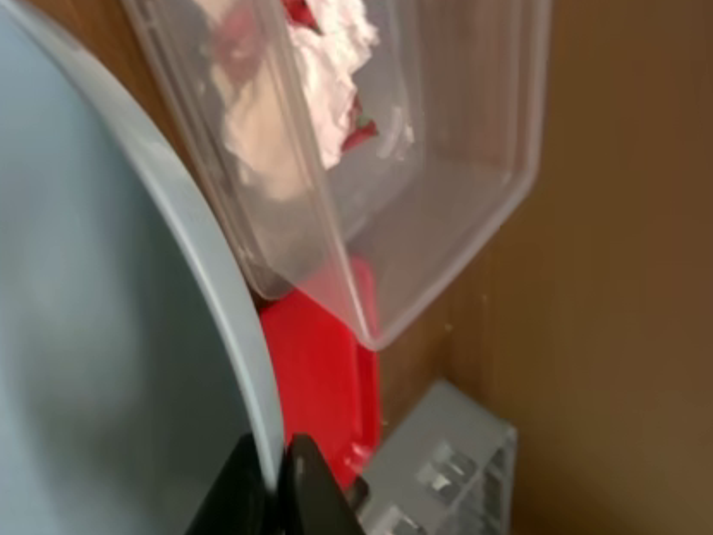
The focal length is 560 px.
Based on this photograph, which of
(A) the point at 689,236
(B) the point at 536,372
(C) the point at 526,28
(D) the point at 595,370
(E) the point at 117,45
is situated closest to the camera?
(E) the point at 117,45

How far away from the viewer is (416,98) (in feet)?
1.391

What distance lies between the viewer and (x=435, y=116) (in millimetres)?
425

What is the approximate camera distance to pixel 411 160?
43.4cm

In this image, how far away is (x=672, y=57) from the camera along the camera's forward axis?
17.00 inches

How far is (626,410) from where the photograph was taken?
71.4 centimetres

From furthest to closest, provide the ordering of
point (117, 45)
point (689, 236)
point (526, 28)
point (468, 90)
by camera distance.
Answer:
point (689, 236)
point (468, 90)
point (526, 28)
point (117, 45)

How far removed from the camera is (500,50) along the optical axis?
34.7 centimetres

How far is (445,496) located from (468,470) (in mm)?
38

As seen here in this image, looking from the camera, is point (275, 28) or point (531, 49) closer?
point (275, 28)

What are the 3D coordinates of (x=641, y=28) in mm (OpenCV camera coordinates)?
(205, -174, 431)

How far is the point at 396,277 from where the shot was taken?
351 mm

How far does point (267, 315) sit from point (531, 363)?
478 millimetres

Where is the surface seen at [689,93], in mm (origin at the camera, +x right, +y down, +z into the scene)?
(243, -128, 443)

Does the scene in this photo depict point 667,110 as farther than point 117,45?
Yes

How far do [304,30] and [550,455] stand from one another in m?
0.790

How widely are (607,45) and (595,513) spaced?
72.3 cm

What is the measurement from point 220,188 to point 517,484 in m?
0.868

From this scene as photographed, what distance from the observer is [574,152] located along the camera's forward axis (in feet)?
1.773

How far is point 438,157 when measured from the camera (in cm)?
42.4

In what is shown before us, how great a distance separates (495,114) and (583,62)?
15.0 cm

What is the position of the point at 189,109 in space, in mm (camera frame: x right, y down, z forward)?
(-87, -83, 283)
